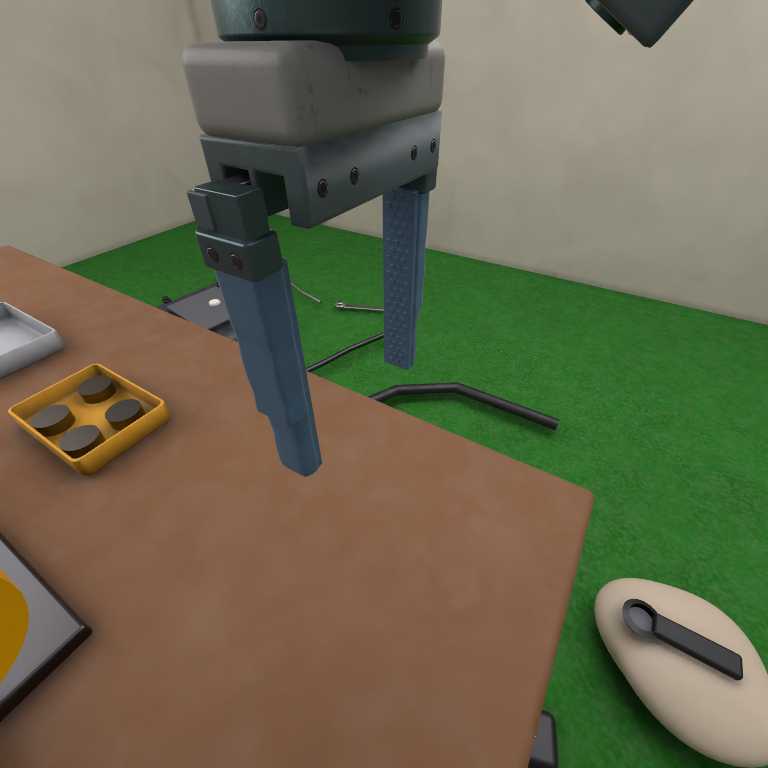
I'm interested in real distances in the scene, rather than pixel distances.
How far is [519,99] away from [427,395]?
1.669 m

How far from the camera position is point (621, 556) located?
1.131 metres

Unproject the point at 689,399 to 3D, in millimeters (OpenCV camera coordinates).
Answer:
(1251, 63, 1624)

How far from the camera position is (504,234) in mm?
2494

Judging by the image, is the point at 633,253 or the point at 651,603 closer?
the point at 651,603

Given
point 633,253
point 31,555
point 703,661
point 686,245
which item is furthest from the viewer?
point 633,253

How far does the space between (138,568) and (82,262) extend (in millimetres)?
3156

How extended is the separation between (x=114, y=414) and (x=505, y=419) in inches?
53.32

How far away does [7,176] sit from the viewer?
2267 mm

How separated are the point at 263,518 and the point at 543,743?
2.803ft

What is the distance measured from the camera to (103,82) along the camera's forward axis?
2492 millimetres

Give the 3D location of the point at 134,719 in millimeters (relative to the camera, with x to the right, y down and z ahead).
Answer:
(-159, 213, 252)

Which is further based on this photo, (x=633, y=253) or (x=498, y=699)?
(x=633, y=253)

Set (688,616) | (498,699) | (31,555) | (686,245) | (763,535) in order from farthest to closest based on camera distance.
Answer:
(686,245) > (763,535) > (688,616) > (31,555) > (498,699)

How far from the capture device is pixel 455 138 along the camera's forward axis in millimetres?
2333

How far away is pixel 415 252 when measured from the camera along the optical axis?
193 mm

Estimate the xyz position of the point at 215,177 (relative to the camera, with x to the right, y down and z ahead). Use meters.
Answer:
(-0.050, -0.061, 0.118)

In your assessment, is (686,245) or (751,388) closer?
(751,388)

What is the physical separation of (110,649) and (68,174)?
3226mm

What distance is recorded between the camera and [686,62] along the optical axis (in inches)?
66.47

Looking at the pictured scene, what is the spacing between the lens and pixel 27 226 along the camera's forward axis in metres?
2.416

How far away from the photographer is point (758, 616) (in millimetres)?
1011

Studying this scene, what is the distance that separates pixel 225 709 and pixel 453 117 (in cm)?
271.3
